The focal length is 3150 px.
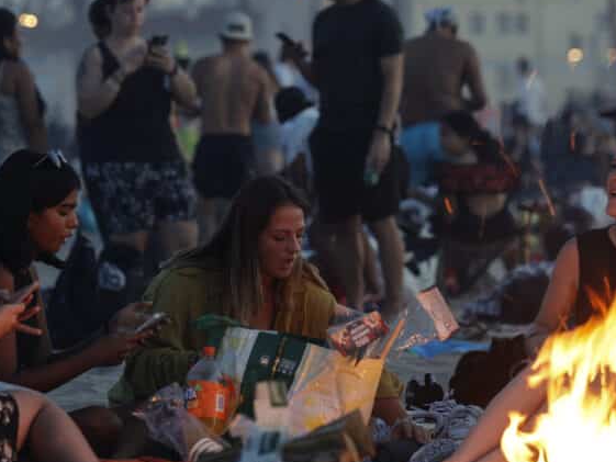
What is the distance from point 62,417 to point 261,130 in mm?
15180

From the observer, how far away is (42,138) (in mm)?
18239

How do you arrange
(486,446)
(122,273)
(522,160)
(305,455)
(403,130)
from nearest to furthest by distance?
(305,455)
(486,446)
(122,273)
(403,130)
(522,160)

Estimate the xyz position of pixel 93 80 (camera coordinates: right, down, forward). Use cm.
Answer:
(-115, -81, 1692)

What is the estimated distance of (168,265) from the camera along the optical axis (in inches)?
446

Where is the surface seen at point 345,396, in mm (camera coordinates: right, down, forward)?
(122, 542, 10293)

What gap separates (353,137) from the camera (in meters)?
17.6

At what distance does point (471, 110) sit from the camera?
22090mm

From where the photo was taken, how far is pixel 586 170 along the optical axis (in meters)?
32.6

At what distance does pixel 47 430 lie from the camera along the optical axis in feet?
31.3

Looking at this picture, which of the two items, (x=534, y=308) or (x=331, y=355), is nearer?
(x=331, y=355)

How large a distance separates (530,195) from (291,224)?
14.0 metres

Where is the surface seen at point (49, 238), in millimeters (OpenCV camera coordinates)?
(-851, 25, 10379)

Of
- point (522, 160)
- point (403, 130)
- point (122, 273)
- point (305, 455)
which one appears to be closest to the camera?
point (305, 455)

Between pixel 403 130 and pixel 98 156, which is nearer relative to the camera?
pixel 98 156

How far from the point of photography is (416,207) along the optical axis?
22.0 m

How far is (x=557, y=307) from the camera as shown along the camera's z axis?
10709mm

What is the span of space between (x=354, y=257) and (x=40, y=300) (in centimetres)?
739

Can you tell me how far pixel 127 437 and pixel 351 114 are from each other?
699cm

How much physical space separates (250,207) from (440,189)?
33.0ft

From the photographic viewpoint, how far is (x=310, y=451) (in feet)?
27.2

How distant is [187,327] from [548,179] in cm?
2418

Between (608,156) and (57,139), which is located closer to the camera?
(608,156)
